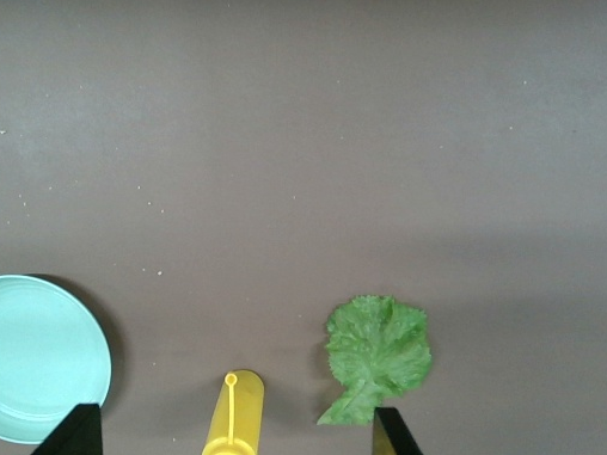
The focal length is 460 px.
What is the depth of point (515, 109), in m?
0.47
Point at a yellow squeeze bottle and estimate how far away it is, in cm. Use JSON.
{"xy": [230, 453], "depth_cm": 38.3}
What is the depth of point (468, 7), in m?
0.45
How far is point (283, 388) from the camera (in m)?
0.53
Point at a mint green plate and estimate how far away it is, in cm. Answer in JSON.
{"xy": [20, 349], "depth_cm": 52.5}
